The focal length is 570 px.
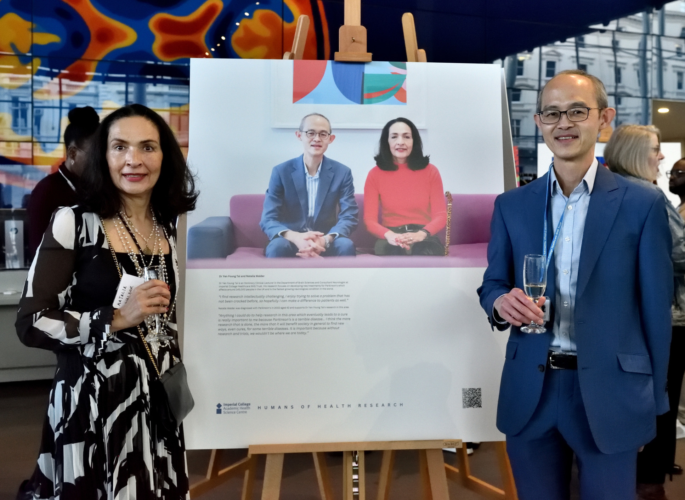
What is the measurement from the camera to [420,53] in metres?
2.53

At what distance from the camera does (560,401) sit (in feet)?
5.75

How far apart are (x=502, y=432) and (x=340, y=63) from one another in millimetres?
1576

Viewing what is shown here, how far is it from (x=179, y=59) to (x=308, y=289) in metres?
4.65

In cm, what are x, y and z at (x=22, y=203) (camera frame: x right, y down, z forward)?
(-328, -48, 588)

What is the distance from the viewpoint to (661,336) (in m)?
1.68

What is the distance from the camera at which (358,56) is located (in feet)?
7.79

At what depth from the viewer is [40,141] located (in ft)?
19.2

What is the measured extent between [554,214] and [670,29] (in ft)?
26.5

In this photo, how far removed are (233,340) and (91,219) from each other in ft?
2.42

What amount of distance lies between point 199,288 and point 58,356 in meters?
0.60

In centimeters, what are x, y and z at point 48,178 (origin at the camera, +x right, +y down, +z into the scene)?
(-157, -38, 306)

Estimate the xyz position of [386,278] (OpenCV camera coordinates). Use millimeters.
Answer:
(176, 116, 2303)

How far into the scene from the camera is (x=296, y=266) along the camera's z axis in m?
2.27

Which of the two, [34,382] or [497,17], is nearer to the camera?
[34,382]

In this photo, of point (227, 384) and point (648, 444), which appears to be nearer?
point (227, 384)

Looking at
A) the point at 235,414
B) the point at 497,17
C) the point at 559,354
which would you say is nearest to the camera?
the point at 559,354

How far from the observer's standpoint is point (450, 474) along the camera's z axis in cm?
331

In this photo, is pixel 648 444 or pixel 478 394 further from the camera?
pixel 648 444

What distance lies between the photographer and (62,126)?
5883 millimetres

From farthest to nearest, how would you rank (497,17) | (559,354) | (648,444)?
(497,17), (648,444), (559,354)

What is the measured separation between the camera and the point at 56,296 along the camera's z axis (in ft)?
5.55

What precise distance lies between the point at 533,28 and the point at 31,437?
277 inches
